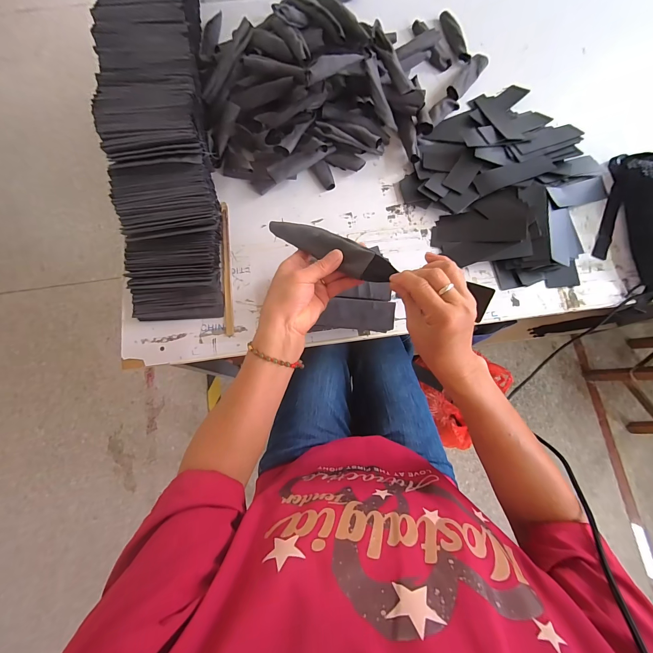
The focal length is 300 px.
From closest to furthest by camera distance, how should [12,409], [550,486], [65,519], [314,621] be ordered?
[314,621]
[550,486]
[65,519]
[12,409]

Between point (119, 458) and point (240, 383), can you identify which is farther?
point (119, 458)

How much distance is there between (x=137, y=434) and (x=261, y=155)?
119.8cm

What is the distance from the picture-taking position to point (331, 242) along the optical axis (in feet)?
1.227

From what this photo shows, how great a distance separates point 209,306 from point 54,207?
161.7 centimetres

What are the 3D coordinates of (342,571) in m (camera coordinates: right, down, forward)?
(0.012, 0.189, 0.235)

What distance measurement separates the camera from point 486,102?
26.46 inches

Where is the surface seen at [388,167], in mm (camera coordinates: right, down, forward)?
(129, -334, 637)

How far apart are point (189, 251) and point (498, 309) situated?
22.49 inches

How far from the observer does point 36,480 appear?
3.974ft

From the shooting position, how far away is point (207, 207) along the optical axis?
0.520 m

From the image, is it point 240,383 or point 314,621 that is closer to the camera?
point 314,621

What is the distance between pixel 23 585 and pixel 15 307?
1.104 m

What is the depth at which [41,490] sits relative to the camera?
3.955 ft

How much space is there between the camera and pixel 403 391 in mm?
603

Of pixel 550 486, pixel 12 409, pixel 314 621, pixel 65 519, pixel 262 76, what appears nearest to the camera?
pixel 314 621

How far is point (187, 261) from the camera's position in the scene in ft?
1.755

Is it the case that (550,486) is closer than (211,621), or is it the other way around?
(211,621)

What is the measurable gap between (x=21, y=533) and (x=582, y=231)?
6.572 feet

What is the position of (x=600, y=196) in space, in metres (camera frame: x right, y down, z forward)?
(0.560, -0.266, 0.621)

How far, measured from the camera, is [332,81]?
0.582 metres

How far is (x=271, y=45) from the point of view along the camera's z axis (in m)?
0.556

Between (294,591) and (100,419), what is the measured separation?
1433mm
